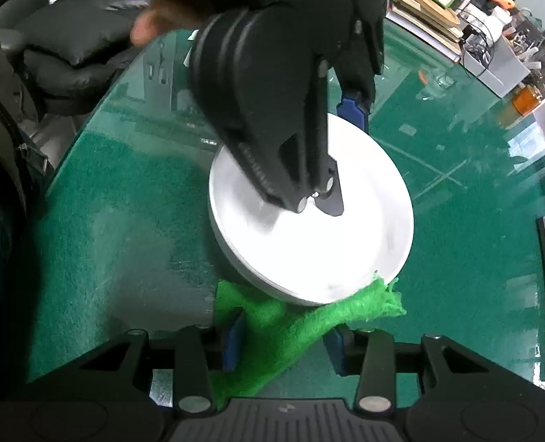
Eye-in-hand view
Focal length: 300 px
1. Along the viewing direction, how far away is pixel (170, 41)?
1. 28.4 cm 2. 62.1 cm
1.
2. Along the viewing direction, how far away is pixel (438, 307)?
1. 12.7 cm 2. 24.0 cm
2.
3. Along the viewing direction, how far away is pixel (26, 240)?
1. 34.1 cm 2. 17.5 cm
2.
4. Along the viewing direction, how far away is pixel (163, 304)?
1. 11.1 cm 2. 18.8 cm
2.
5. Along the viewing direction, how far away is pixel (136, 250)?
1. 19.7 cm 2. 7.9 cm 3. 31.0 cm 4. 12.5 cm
1.
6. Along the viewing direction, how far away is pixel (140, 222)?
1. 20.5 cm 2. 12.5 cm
1.
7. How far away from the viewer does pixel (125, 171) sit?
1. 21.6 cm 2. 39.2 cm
1.
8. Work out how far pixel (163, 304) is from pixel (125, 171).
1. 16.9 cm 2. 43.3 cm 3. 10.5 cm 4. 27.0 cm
3.
